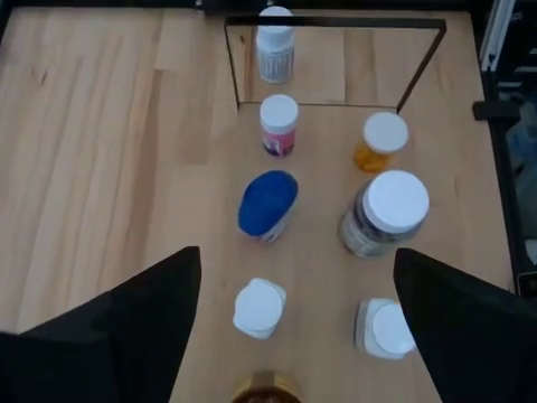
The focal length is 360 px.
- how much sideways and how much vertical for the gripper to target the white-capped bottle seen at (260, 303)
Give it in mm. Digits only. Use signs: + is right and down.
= (-20, 126)
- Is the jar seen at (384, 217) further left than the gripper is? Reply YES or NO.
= NO
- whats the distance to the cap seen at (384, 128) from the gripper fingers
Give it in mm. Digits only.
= 300
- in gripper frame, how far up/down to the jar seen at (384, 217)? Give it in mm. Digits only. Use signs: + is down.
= 54
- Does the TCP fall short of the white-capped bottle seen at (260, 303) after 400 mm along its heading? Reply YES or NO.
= NO
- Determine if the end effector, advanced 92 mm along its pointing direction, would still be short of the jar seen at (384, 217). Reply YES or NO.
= YES
